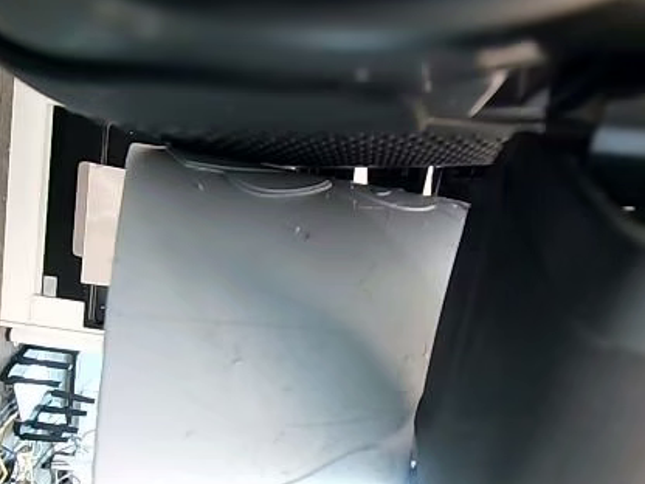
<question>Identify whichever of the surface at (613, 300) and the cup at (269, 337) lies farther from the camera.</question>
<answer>the cup at (269, 337)</answer>
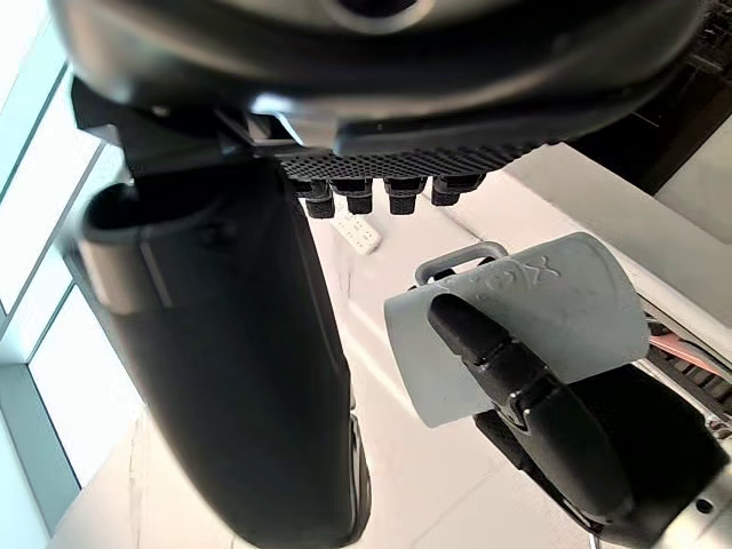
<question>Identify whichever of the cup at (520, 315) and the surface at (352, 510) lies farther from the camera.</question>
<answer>the cup at (520, 315)</answer>
